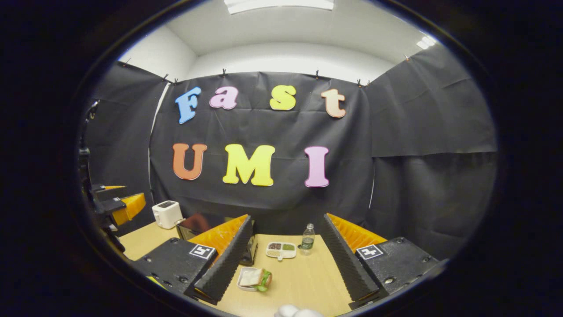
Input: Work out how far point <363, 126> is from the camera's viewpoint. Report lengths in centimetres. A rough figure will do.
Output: 93 cm.
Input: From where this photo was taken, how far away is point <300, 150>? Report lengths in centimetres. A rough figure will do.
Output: 94 cm.
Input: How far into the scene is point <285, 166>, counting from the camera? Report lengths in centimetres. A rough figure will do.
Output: 93 cm.
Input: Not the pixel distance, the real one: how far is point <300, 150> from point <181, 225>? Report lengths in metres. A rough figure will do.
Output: 0.86 m.
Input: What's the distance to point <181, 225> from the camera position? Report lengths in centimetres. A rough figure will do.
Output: 45 cm.
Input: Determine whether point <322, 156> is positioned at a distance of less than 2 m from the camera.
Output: Yes.
